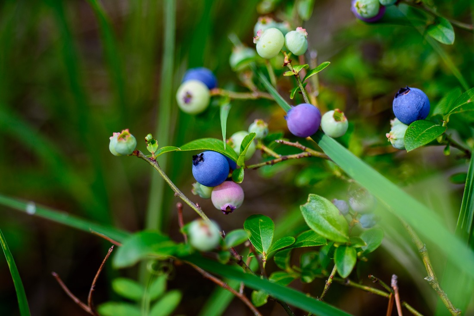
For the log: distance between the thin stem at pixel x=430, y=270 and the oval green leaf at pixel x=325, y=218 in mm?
approx. 25 millimetres

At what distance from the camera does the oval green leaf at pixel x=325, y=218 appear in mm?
approx. 108 millimetres

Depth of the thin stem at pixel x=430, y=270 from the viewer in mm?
approx. 110 millimetres

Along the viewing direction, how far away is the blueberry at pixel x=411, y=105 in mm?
approx. 115 millimetres

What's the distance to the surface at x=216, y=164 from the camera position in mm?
approx. 112 millimetres

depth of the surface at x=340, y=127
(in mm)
approx. 119 millimetres

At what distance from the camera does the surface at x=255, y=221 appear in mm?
approx. 116 millimetres

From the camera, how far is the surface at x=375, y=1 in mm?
approx. 129 millimetres

